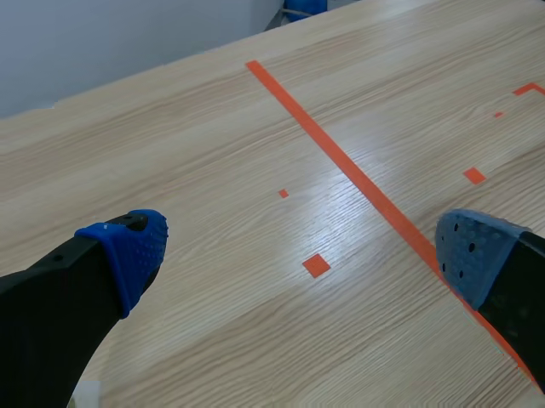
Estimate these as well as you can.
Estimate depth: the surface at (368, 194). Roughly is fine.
~14 inches
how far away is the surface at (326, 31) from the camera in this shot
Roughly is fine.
~21 inches
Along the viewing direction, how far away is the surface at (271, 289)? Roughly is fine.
~12 inches
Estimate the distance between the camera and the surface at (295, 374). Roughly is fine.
~11 inches
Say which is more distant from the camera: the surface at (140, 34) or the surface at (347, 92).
the surface at (140, 34)
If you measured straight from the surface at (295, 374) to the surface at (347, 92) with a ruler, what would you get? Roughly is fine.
~14 inches
